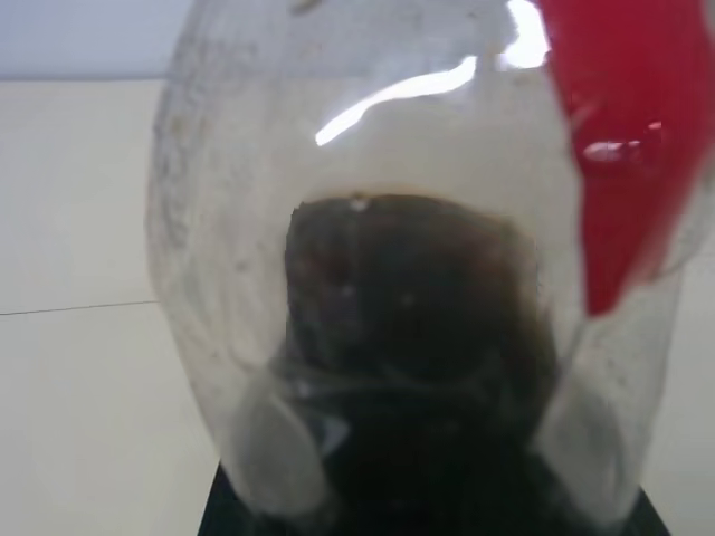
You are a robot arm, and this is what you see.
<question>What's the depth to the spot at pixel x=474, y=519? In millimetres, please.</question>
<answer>That's 61 mm.</answer>
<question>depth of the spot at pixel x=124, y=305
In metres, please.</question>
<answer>I'd estimate 0.191 m.</answer>
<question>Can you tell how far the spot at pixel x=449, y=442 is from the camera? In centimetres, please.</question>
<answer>That's 7.8 cm.</answer>
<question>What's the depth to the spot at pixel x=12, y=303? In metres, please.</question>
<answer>Maybe 0.193 m.</answer>
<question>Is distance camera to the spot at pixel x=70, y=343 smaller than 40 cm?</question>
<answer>Yes.</answer>
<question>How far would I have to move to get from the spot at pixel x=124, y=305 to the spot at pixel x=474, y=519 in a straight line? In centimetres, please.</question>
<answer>About 17.8 cm.</answer>
